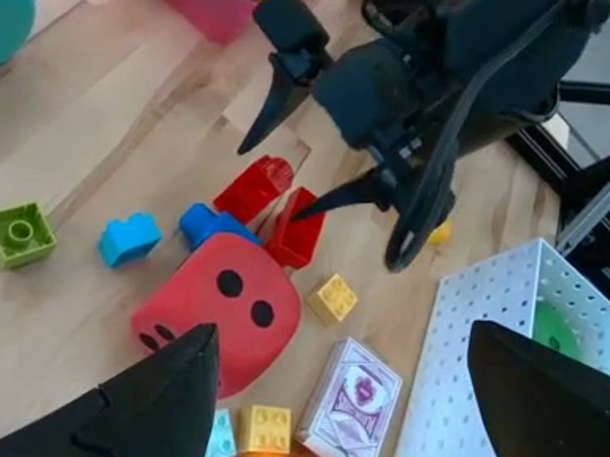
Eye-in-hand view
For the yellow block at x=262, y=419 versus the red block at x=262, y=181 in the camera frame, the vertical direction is down.
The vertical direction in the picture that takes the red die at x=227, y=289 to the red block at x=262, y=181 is up.
